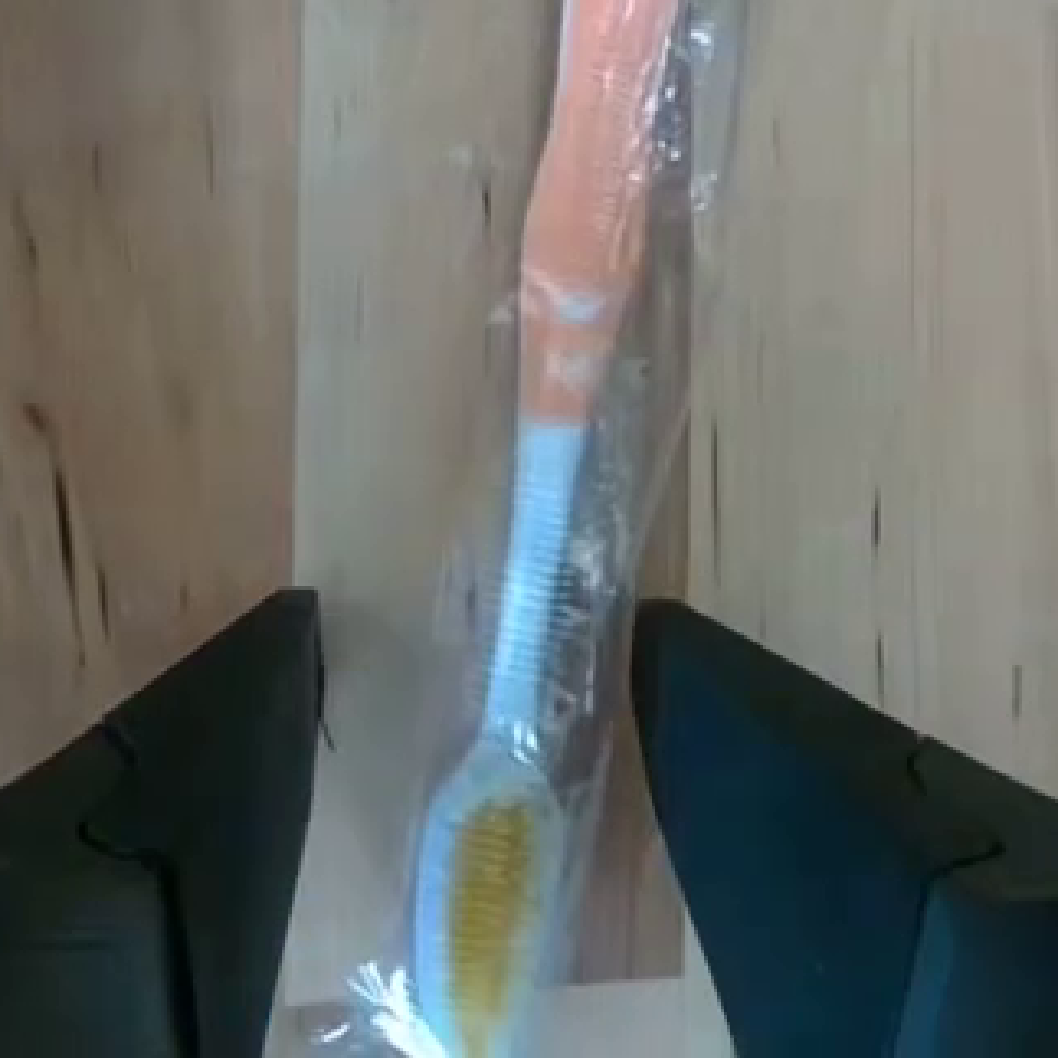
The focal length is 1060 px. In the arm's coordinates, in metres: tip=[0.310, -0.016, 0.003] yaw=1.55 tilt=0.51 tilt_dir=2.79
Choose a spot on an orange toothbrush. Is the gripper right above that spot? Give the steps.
Orange toothbrush: pixel (558, 470)
Where the gripper would land: (481, 661)
Gap right in the picture ≈ 0.007 m
Gap up in the picture ≈ 0.019 m
Picture right, in the arm's axes = (cos(yaw), sin(yaw)) = (cos(1.55), sin(1.55)) = (0.021, 1.000)
Picture up, in the arm's axes = (-sin(yaw), cos(yaw)) = (-1.000, 0.021)
Move = gap right × picture right + gap up × picture up = 0.007 × (0.021, 1.000) + 0.019 × (-1.000, 0.021) = (-0.019, 0.007) m
Goal = tip + move = (0.310, -0.016) + (-0.019, 0.007) = (0.291, -0.009) m
Length of the move = √((-0.019)² + 0.007²) = 0.02025 m
Lined up (within 0.02 m)? 0.02025 ≥ 0.02, so no
